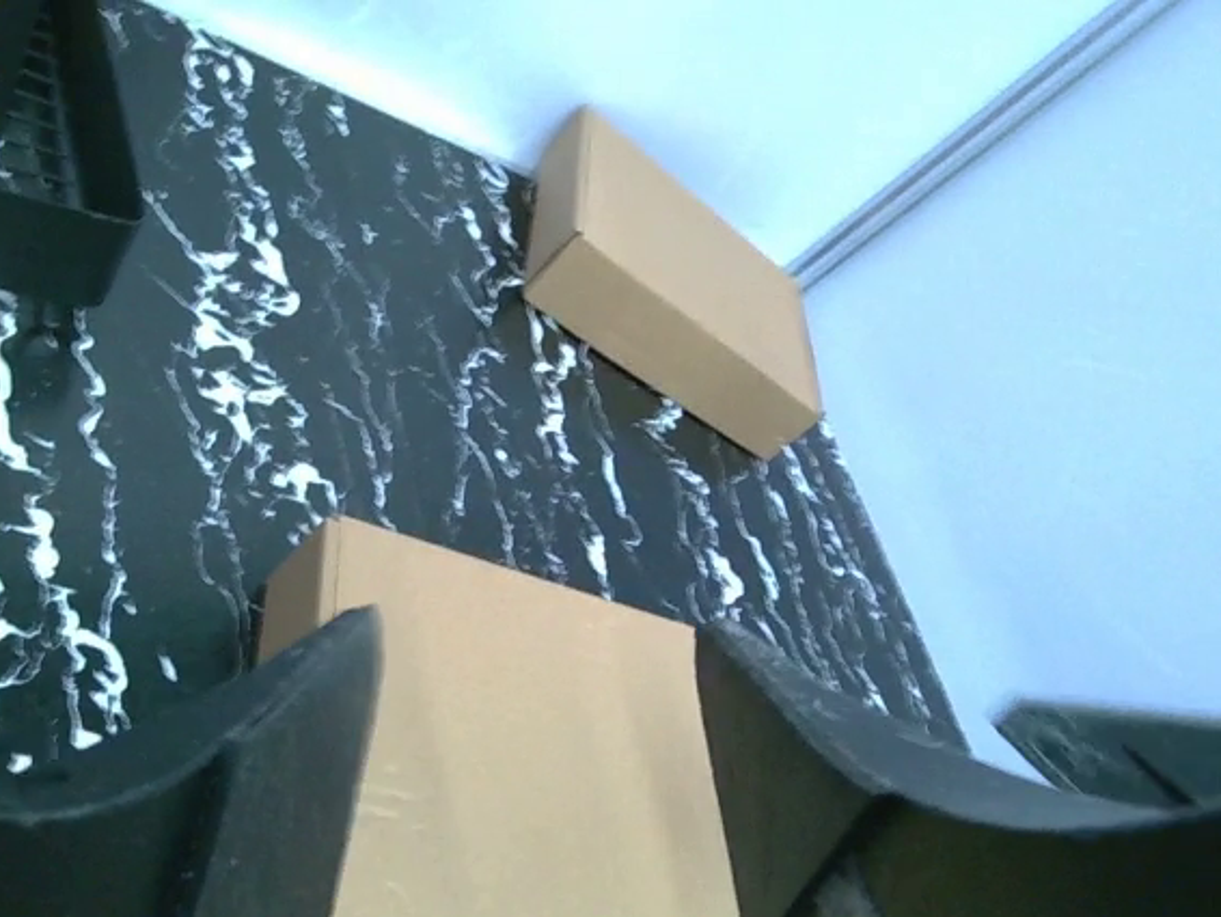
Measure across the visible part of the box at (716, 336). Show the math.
Real size ≈ 28.5 cm
Endpoints: (538, 186), (815, 419)
Apparent size = √((815 − 538)² + (419 − 186)²) = 362 px
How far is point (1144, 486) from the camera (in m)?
0.680
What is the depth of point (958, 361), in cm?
79.9
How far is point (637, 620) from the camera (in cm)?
41.5
